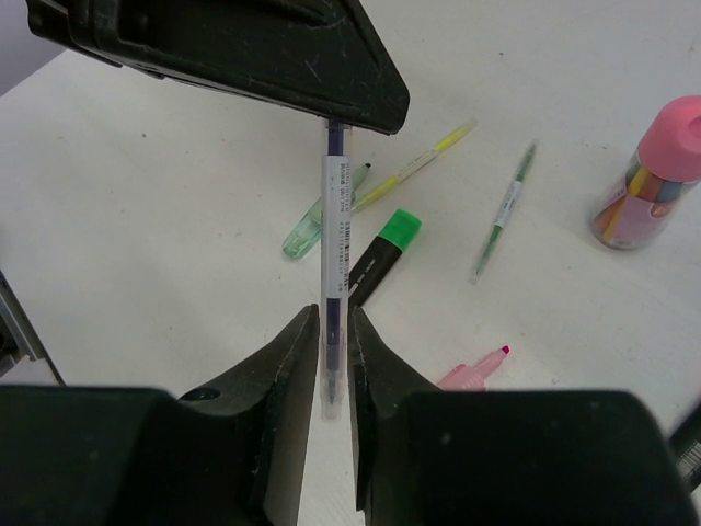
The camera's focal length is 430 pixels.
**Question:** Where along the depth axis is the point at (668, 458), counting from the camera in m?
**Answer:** 0.032 meters

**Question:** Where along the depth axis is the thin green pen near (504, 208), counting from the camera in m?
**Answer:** 0.364 meters

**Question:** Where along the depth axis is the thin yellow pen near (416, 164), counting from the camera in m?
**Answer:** 0.401 meters

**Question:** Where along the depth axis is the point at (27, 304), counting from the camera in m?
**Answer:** 0.423 meters

